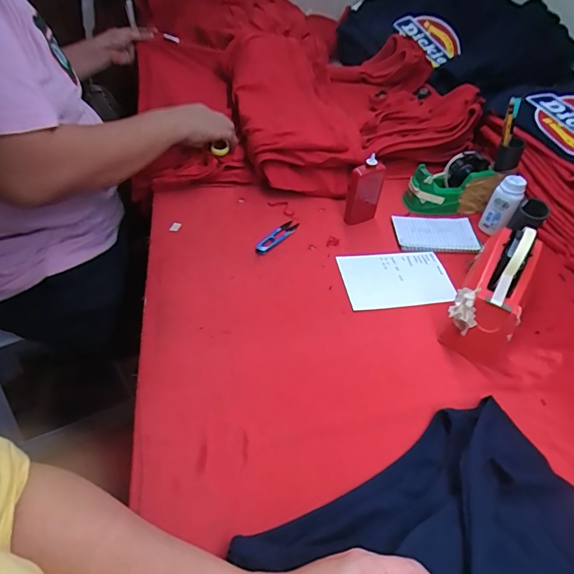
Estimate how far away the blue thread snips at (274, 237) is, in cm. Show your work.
Endpoints: (256, 252), (297, 222)
Actual span ≈ 8.4 cm
Apparent span = √((297 - 256)² + (252 - 222)²) = 51 px
Focal length ≈ 410 px
Distance = focal length × actual span / apparent span = 410 × 8.4 / 51 = 67.5 cm
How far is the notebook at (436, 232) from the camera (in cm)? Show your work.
Endpoints: (395, 233), (476, 236)
Actual span ≈ 14.0 cm
Apparent span = √((476 - 395)² + (236 - 233)²) = 81 px
Distance = focal length × actual span / apparent span = 410 × 14.0 / 81 = 70.9 cm
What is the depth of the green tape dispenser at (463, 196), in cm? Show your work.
Endpoints: (408, 181), (502, 177)
Actual span ≈ 16.9 cm
Apparent span = √((502 - 408)² + (181 - 177)²) = 94 px
Distance = focal length × actual span / apparent span = 410 × 16.9 / 94 = 73.7 cm
